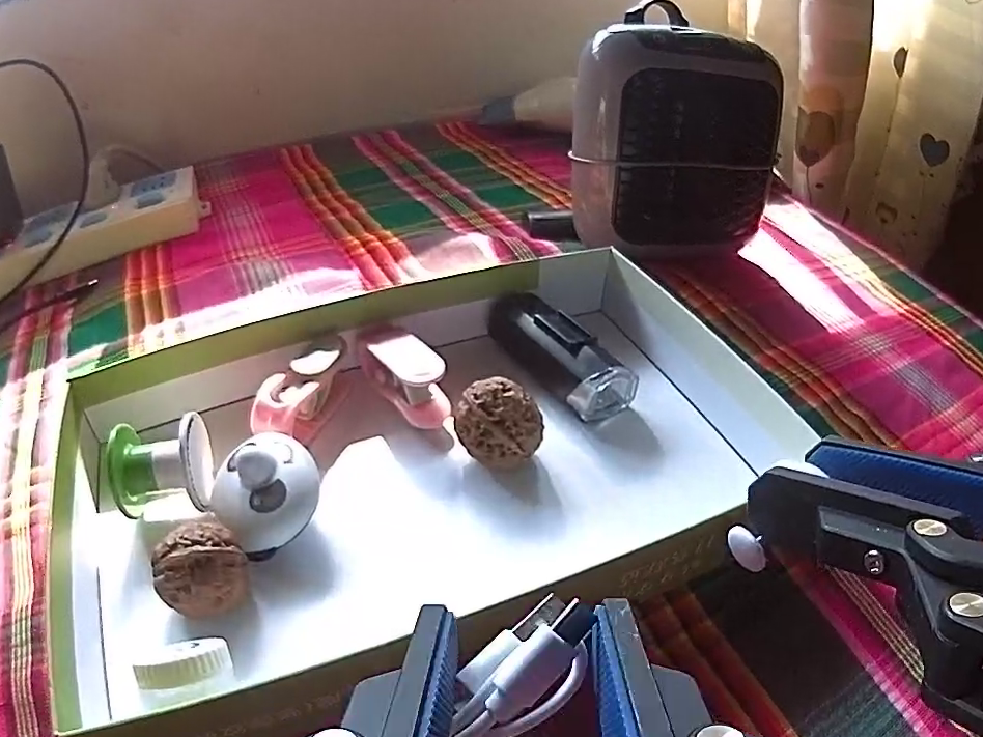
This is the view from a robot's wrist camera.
Q: Scanning the image from left to right, is the green spool @ (134, 469) passed before the black cylinder @ (560, 355)?
A: yes
Q: If the black cylinder @ (560, 355) were slid straight toward the white round toy @ (268, 488), would it move right or left across the image?
A: left
Q: If a crop mistakenly cut the white round toy @ (268, 488) out of the photo, which half was kept, left or right?
A: right
